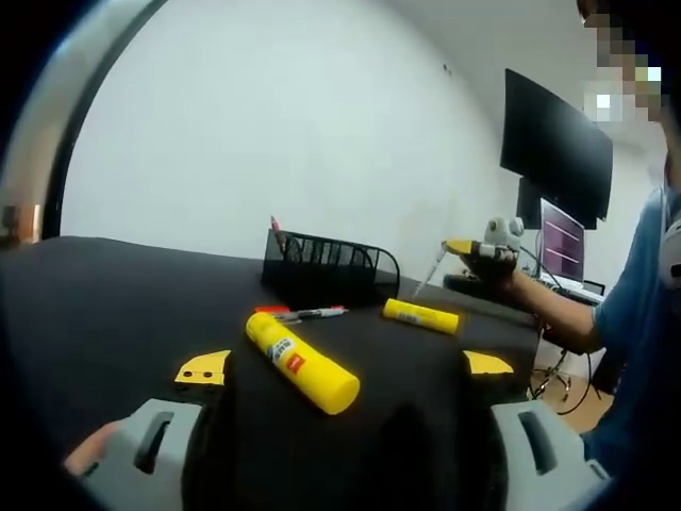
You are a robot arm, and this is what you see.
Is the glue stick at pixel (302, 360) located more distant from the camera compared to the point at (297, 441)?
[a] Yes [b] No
[a] Yes
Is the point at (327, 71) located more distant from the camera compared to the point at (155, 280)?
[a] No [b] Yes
[b] Yes
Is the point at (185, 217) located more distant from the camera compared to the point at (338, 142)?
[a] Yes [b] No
[b] No
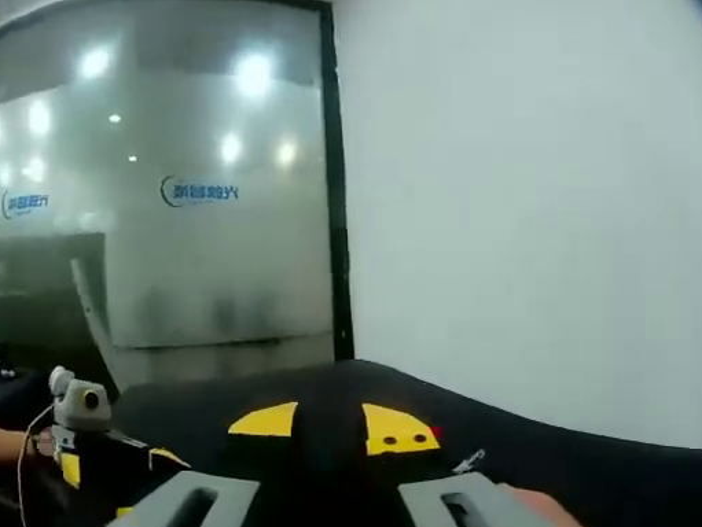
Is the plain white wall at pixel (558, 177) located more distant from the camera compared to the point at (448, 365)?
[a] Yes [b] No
[b] No
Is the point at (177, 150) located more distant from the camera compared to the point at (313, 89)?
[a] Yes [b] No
[b] No
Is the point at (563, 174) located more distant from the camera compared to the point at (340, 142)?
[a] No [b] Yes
[a] No
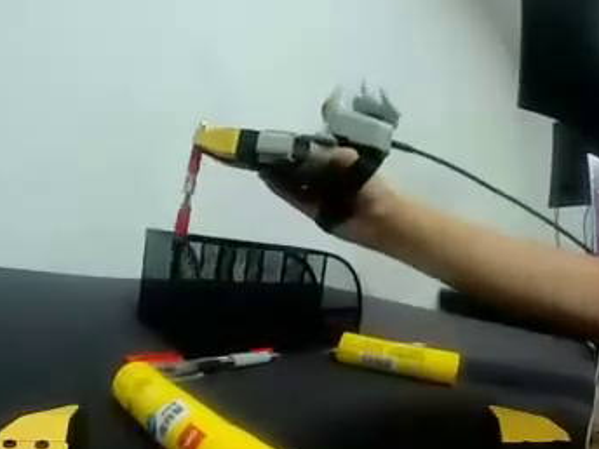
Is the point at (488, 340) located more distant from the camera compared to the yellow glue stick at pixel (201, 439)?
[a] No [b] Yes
[b] Yes
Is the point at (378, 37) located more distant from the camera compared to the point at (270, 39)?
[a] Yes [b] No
[a] Yes
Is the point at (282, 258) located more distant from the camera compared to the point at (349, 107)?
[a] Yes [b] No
[a] Yes
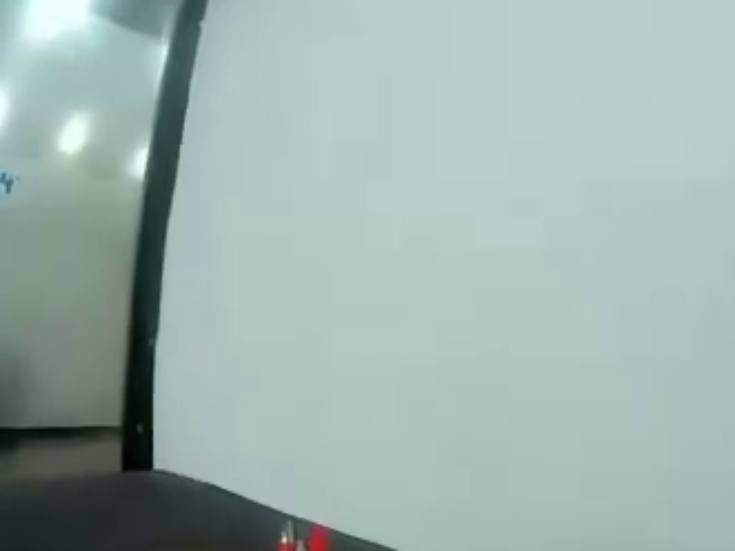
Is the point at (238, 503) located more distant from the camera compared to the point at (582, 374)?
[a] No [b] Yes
[b] Yes
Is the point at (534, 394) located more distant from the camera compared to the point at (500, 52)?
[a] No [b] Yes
[a] No
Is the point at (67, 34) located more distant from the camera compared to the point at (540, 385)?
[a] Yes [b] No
[a] Yes
